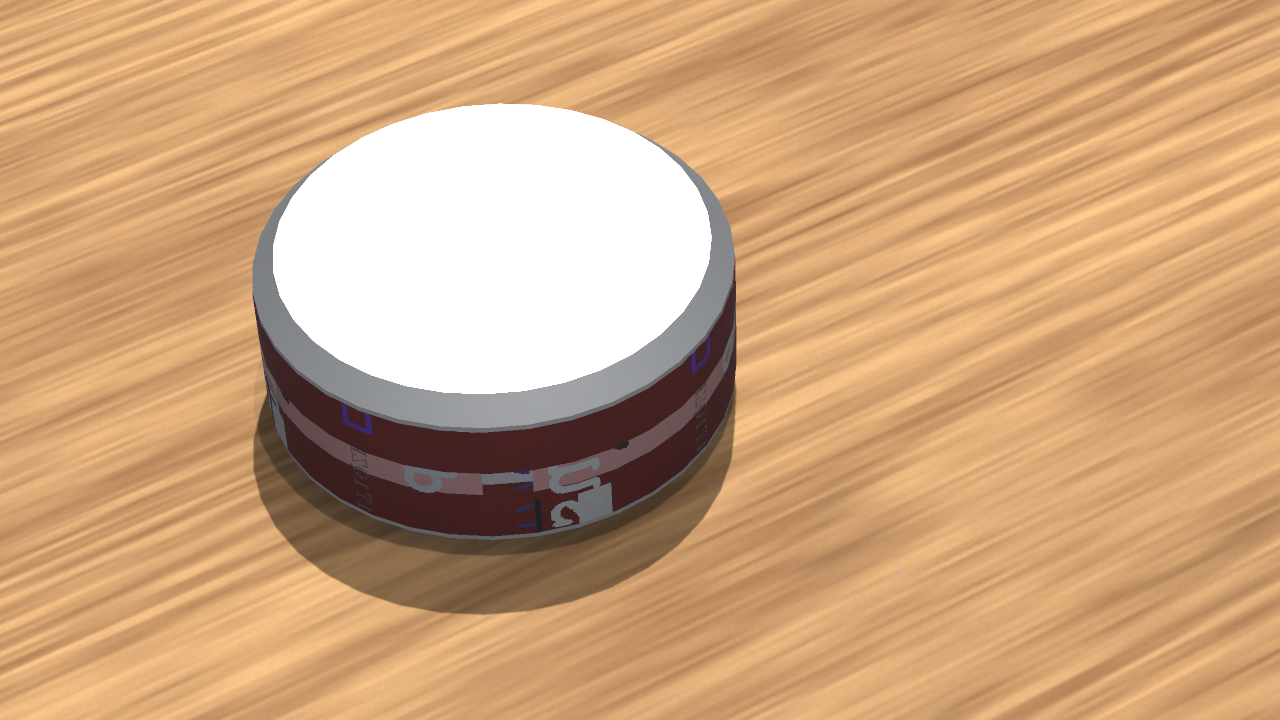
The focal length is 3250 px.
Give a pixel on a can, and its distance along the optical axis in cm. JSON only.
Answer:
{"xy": [497, 321], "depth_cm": 55.3}

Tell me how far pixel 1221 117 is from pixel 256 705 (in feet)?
0.762

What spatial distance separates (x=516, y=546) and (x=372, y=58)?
0.142 m

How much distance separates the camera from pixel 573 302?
55.6 centimetres

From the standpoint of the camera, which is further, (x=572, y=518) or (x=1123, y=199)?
(x=1123, y=199)

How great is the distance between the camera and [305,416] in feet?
1.834

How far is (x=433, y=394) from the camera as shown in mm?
541

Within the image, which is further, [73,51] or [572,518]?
[73,51]

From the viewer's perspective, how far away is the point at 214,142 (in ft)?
2.120

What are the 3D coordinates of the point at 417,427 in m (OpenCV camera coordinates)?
(-0.037, 0.011, 0.543)

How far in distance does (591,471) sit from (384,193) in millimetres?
67

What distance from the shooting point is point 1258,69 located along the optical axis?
65.3cm

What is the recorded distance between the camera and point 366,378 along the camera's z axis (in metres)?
0.545

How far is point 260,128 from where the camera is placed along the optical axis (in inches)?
25.54

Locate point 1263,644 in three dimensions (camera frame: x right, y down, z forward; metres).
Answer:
(0.104, 0.047, 0.542)

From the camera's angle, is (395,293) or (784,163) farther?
(784,163)

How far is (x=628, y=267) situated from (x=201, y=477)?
0.086 metres

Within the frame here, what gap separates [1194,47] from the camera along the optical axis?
2.163 ft
